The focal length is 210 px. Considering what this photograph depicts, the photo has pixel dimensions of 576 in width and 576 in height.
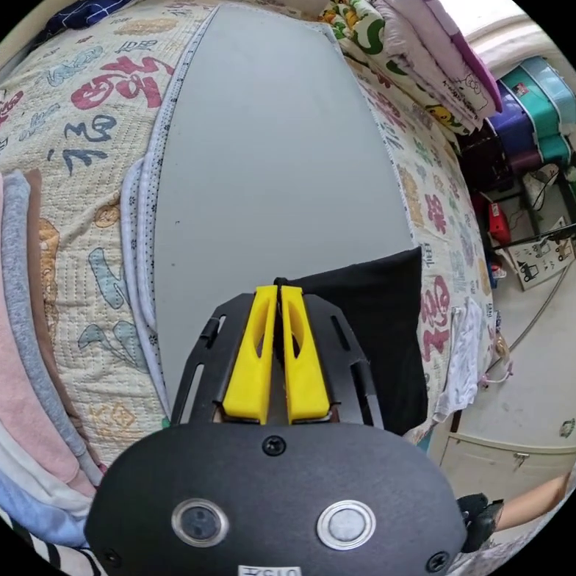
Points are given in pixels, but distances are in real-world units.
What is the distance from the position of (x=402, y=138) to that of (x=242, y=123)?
2.482ft

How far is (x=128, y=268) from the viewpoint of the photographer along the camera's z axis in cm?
25.2

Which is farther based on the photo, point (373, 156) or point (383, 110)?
point (383, 110)

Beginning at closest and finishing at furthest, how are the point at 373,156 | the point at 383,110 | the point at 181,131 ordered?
the point at 181,131 < the point at 373,156 < the point at 383,110

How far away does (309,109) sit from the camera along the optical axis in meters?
0.428

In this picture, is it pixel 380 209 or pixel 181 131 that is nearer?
pixel 181 131

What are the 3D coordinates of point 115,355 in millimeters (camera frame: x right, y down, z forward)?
(-261, 104, 237)

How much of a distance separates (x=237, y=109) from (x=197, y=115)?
0.308ft

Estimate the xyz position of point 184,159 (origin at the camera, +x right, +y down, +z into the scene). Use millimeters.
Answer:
(-171, -215, 278)

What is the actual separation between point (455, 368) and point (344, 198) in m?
0.808

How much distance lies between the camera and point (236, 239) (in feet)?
1.026

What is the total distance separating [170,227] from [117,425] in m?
0.334

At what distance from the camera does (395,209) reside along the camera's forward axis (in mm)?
534

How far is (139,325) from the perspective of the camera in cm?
25.4

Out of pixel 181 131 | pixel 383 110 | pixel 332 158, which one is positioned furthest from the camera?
pixel 383 110

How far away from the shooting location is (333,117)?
0.466 meters

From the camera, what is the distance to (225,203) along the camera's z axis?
0.308 m

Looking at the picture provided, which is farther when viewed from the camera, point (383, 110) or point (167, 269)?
point (383, 110)

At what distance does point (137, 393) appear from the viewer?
9.60 inches

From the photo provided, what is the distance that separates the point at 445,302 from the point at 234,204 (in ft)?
2.665

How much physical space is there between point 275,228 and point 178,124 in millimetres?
275

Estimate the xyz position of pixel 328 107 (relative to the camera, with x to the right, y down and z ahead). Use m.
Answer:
(0.128, -0.534, 0.466)

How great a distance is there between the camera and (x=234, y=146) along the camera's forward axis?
322 mm
